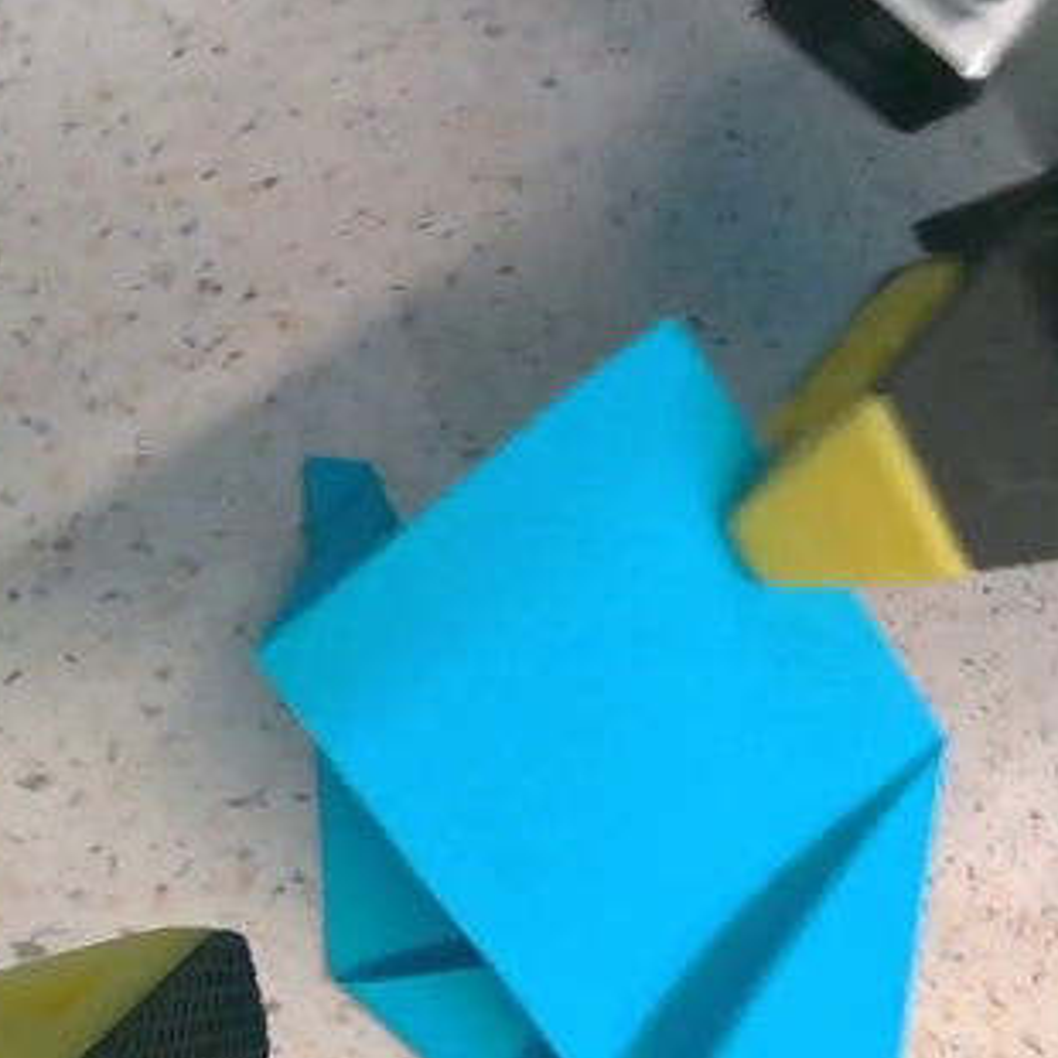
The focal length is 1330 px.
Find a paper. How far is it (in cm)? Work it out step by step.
Position in the image: (626, 793)
Edges: (350, 985), (936, 759)
Span in pixels = √((936 − 350)² + (985 − 759)²) = 628 px
Actual span ≈ 11.1 cm
Distance = focal length × actual span / span in pixels = 1330 × 11.1 / 628 = 23.5 cm
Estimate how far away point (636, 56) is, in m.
0.34
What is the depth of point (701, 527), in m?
0.23
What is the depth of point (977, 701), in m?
0.33
